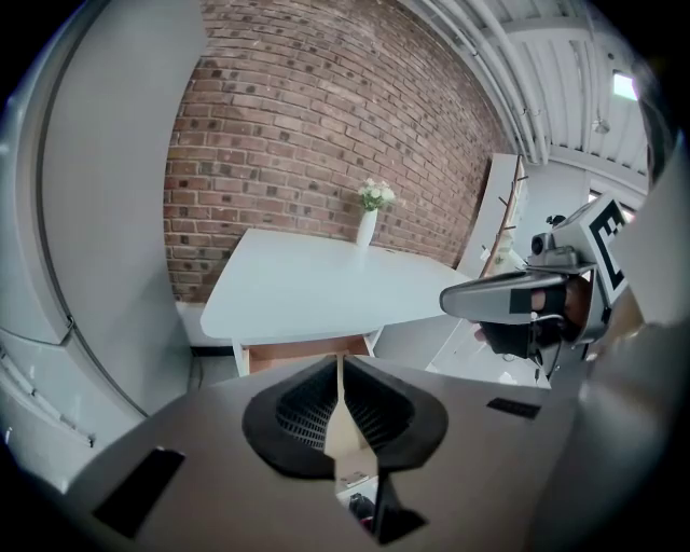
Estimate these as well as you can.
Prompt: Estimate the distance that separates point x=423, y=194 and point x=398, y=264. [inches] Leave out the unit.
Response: 25.0

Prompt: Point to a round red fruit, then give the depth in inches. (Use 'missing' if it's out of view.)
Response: missing

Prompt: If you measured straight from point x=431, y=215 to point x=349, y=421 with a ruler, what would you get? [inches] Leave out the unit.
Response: 50.2

